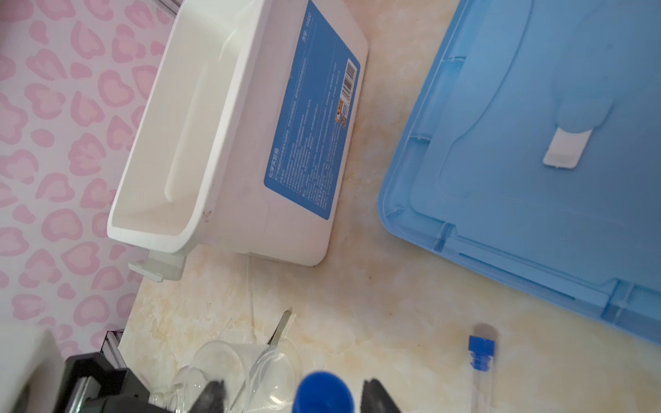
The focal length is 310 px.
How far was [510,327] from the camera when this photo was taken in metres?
0.231

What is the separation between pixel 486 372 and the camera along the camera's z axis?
229mm

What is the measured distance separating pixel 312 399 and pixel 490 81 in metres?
0.294

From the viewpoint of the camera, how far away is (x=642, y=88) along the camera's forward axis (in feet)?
0.752

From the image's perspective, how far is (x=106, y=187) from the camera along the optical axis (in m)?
0.651

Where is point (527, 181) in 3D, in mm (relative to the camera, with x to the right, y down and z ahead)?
(141, -16, 250)

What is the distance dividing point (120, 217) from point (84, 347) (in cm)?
53.1

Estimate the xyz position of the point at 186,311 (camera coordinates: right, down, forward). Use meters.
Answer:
(-0.244, 0.166, 0.493)

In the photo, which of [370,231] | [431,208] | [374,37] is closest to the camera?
[431,208]

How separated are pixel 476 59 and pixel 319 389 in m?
0.312

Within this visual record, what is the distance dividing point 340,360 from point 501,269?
15.8 cm

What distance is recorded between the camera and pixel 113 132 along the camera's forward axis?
2.139ft

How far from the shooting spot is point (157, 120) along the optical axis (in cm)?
38.8

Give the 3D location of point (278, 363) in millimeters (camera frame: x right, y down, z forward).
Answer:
(-60, 167, 341)

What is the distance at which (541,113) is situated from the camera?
0.260 metres

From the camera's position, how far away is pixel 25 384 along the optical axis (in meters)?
0.058

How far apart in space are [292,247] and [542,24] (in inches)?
10.61

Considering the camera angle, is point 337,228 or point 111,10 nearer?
point 337,228

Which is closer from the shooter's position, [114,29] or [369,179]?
[369,179]

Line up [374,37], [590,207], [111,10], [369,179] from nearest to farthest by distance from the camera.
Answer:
[590,207] < [369,179] < [374,37] < [111,10]

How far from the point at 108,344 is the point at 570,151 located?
85.4 cm

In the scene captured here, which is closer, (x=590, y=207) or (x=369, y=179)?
(x=590, y=207)

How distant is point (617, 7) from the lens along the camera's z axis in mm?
254
